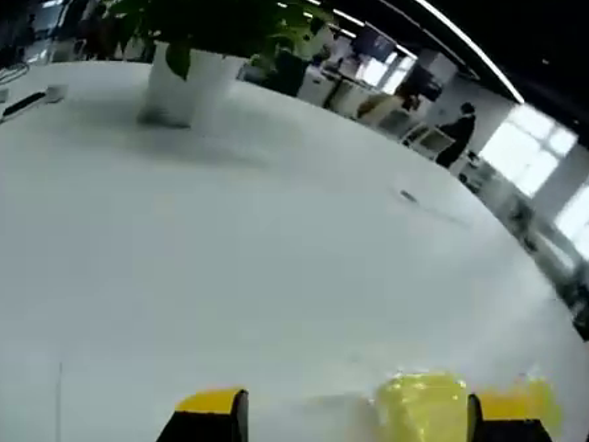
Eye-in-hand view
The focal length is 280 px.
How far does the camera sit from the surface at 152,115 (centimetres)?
38.3 cm
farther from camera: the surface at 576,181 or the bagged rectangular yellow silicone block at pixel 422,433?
the surface at 576,181
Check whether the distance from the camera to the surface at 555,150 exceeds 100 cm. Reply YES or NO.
YES
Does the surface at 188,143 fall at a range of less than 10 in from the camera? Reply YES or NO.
NO
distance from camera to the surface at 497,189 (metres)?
3.580 m
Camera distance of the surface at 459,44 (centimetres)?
358.3 cm
